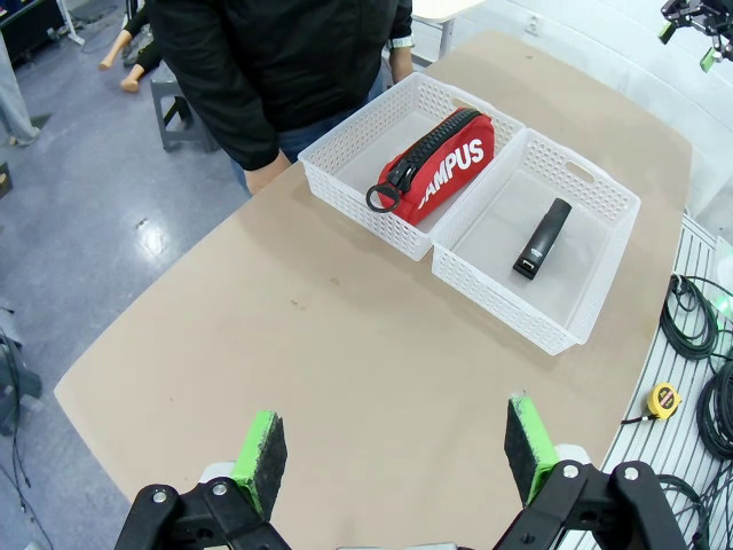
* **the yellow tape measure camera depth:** 55 cm
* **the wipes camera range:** not visible
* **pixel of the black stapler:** (544,236)
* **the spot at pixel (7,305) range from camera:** 143 cm
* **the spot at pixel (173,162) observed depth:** 185 cm
